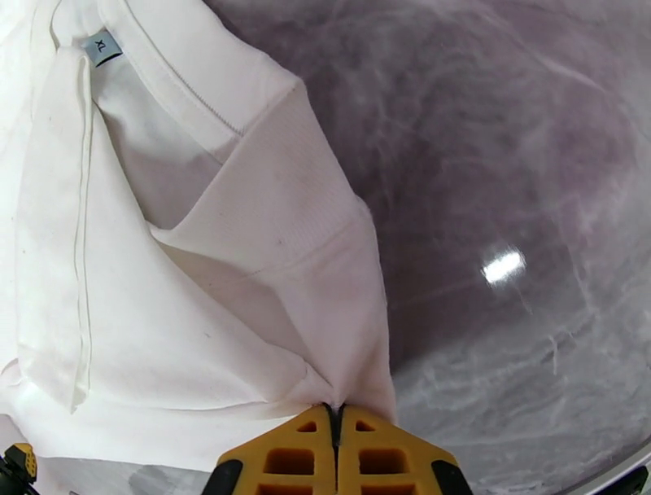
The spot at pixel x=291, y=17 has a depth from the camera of 7.8 cm.
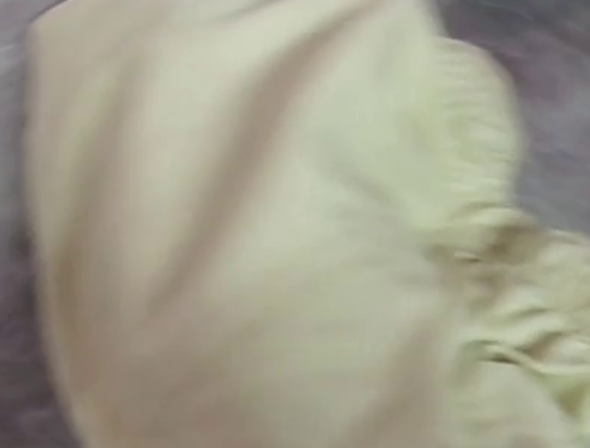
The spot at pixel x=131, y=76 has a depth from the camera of 18.9 cm.
